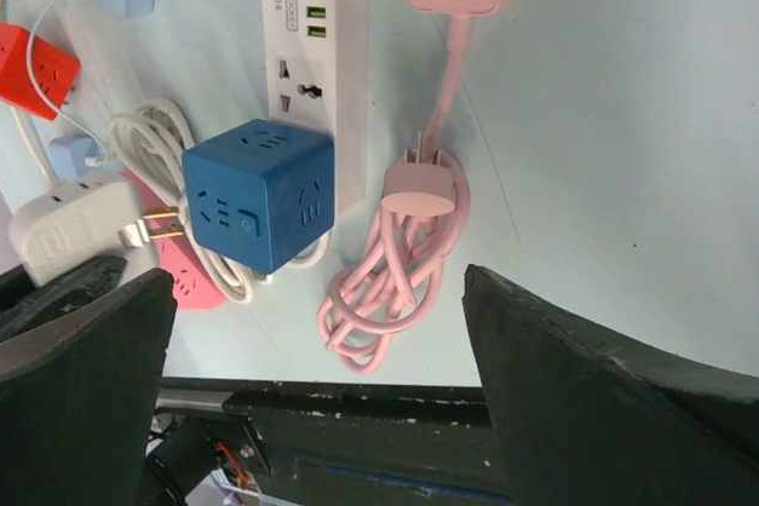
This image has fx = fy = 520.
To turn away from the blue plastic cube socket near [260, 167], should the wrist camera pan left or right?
right
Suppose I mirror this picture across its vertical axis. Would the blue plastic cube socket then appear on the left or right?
right
